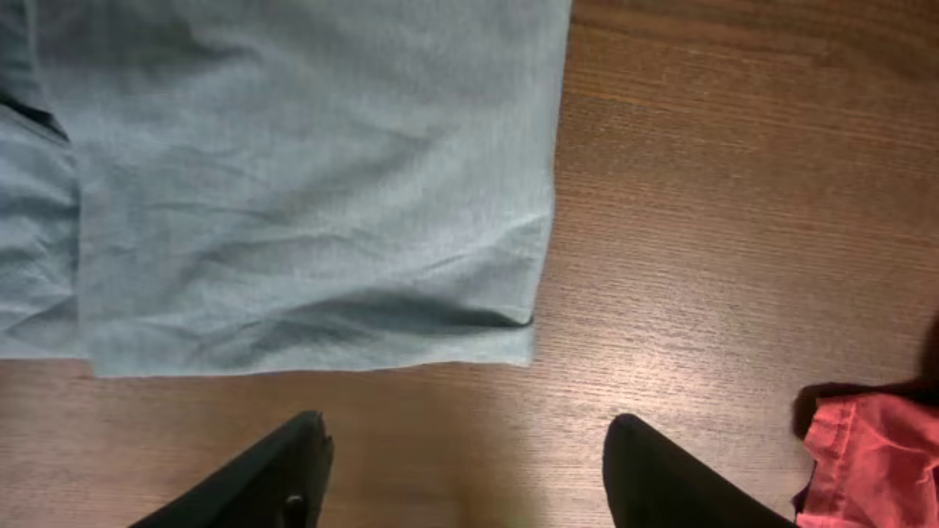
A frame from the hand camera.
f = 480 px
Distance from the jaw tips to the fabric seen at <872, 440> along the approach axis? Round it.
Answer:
12 centimeters forward.
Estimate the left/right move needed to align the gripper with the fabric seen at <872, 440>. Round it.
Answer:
Best guess: 22 centimeters right.
